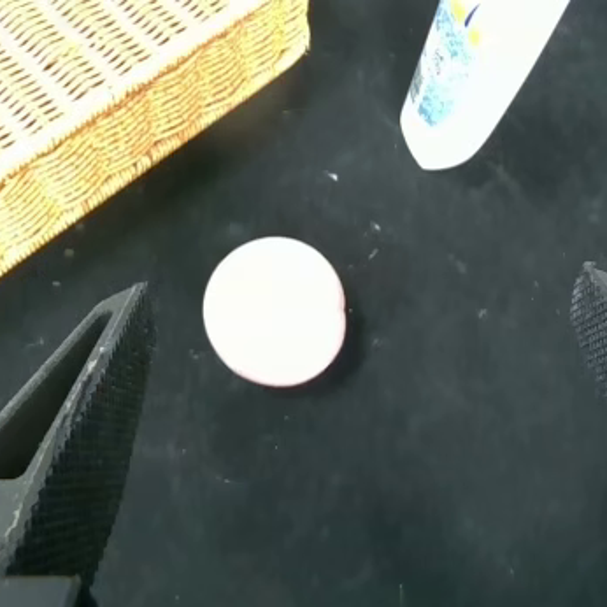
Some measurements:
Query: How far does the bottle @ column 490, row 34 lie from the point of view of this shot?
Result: 0.225 meters
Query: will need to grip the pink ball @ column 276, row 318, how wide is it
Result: 0.063 meters
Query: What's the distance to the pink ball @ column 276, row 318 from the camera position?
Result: 0.253 meters
